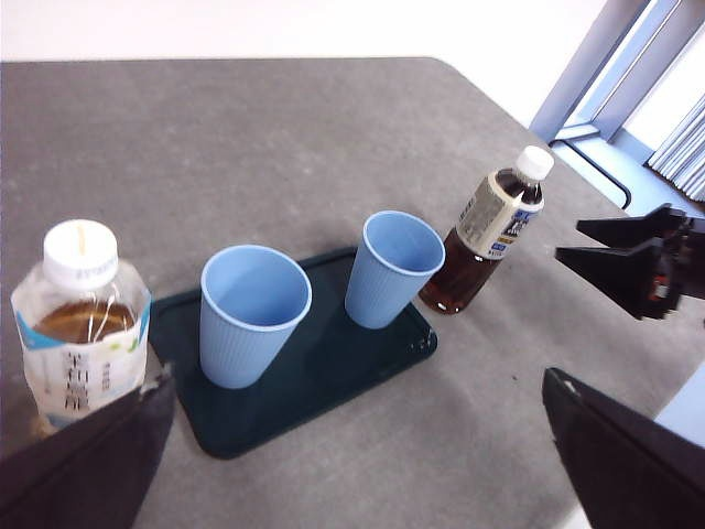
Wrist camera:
Q1. Relative to the white cap at [79, 247], does the gripper go toward or away from it when sliding slightly right in the camera's view?
A1. Away from

Q2. Which appears later when sweeping across the photo from left to right, the white cap at [79, 247] or the blue cup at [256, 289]?
A2. The blue cup

Q3. Rebuilding this photo as paper cutout layers, should the white cap at [79, 247] be placed in front of the blue cup?
A3. Yes

Q4. Which way would a fan aimed from the bottle at [508, 197] at the blue cup push the air, right or left as seen by the camera?
A4. Left

Q5. Suppose a haze effect is added that grows stronger toward the bottom of the picture; which of the blue cup or the bottle at [508, 197] looks hazier?
A5. The blue cup

